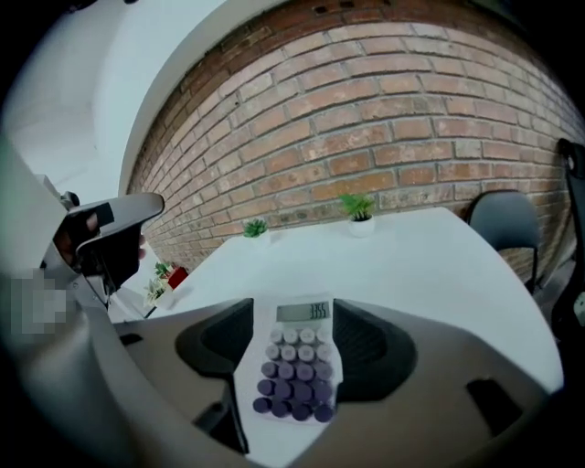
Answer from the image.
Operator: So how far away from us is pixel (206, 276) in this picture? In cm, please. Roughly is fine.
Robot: That's 36 centimeters.
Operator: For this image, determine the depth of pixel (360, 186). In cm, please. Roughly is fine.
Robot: Approximately 33 centimeters.
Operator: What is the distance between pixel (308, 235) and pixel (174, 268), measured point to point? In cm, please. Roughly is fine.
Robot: Best guess: 138 centimeters.
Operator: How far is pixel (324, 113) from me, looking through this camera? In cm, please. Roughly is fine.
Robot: About 27 centimeters from the camera.
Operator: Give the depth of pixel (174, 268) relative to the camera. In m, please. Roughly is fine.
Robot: About 1.05 meters from the camera.
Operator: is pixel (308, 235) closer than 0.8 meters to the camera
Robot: Yes
